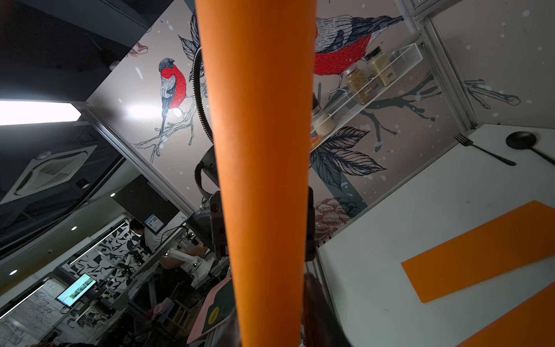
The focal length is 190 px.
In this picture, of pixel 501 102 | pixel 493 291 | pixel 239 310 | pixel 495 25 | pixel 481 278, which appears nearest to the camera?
pixel 239 310

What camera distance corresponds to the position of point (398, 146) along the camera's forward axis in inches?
29.97

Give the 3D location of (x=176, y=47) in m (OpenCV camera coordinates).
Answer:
(-0.345, -0.390, 0.656)

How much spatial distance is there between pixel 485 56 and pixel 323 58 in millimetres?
459

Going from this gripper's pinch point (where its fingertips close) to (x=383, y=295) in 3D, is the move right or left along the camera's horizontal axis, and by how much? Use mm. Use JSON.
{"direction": "right", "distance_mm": 261}

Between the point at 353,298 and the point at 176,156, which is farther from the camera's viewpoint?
the point at 176,156

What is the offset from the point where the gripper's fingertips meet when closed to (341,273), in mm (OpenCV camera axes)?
(199, 251, 518)

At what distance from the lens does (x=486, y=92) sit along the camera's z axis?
2.038ft

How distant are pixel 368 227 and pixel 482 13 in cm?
62.6

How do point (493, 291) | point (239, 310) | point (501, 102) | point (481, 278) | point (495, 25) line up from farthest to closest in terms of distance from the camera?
point (501, 102), point (495, 25), point (481, 278), point (493, 291), point (239, 310)

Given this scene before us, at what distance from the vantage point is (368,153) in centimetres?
76.9

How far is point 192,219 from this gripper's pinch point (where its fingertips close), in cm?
44.6

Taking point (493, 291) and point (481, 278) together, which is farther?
point (481, 278)

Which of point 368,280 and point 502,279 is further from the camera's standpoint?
point 368,280

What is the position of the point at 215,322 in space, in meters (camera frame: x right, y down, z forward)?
(-0.280, 0.623, 0.861)

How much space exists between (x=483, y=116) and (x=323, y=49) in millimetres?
594

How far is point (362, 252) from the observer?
620mm

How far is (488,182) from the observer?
1.666ft

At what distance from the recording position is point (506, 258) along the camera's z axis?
0.379 m

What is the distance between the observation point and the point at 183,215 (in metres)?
0.984

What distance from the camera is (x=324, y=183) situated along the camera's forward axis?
0.801 metres

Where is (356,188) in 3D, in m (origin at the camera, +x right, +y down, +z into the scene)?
(0.321, 0.067, 0.806)

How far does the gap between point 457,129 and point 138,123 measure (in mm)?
1203

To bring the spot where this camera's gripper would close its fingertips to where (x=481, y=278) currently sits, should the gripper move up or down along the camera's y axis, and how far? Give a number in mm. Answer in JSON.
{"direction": "down", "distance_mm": 146}

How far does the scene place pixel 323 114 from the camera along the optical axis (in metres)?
0.636

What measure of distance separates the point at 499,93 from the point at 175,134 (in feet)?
3.517

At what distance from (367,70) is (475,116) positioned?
1.418 ft
